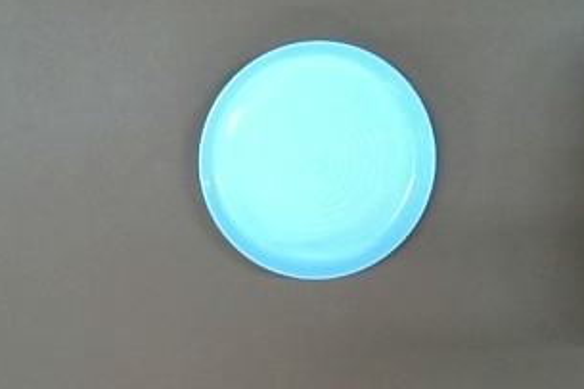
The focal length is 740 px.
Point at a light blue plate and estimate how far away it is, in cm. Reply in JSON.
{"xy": [316, 146], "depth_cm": 59.2}
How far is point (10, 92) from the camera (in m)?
0.604
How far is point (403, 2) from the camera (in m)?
0.578
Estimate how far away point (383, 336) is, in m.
0.624
